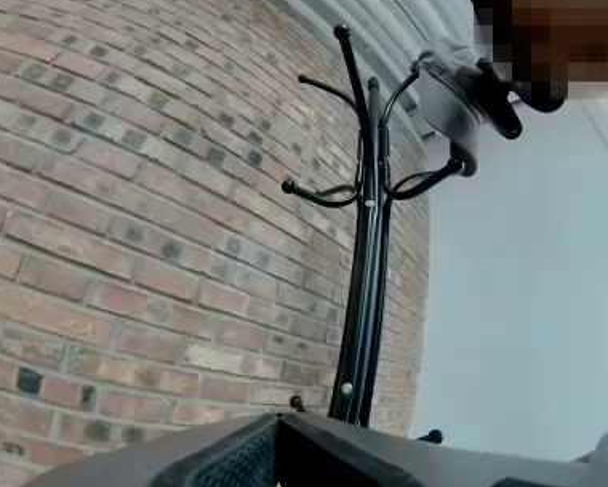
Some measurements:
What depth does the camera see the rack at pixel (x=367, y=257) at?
32.0 cm, roughly.
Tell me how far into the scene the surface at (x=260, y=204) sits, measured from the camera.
Estimated at 57.5 cm.
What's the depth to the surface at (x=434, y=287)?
It's 117.5 cm away.
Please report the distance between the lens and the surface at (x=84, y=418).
Looks like 22.9 cm.
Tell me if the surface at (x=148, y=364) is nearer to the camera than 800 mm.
yes
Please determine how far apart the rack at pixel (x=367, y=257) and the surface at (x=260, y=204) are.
Roughly 33.5 cm.
